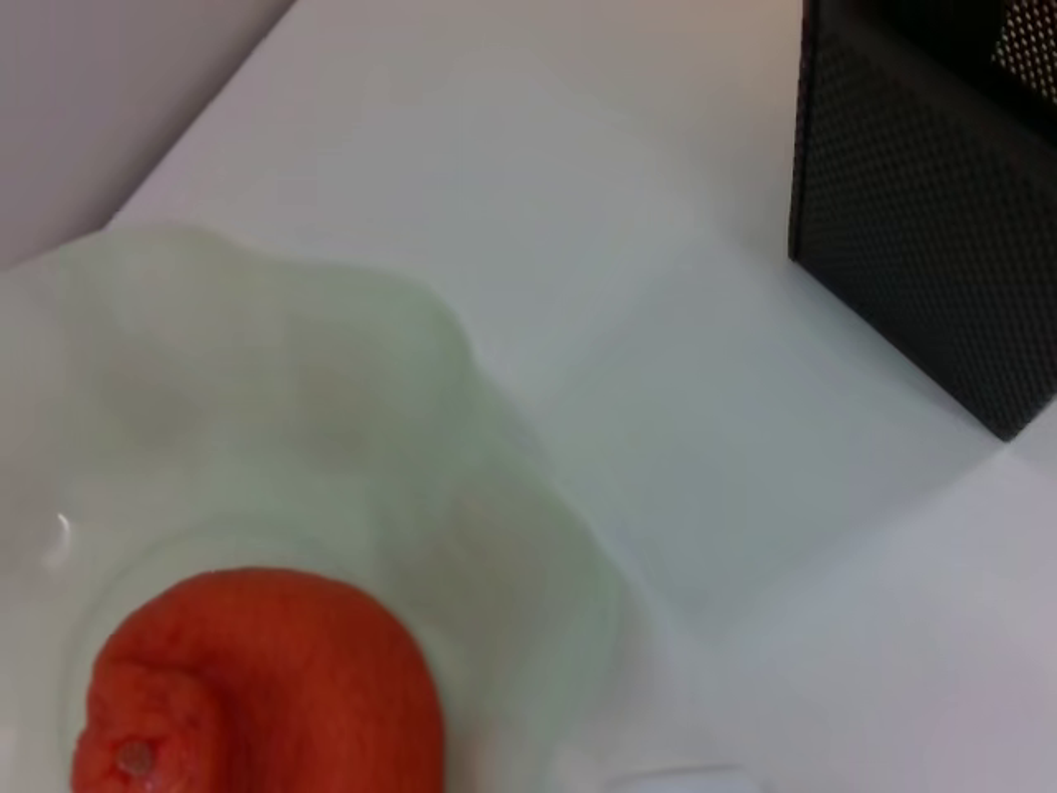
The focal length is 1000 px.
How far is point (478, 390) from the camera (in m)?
0.219
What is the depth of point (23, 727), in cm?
27.3
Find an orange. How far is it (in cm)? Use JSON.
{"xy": [248, 696], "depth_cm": 21.3}
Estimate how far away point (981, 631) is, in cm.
22.9
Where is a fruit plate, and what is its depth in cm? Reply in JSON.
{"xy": [329, 382], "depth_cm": 24.8}
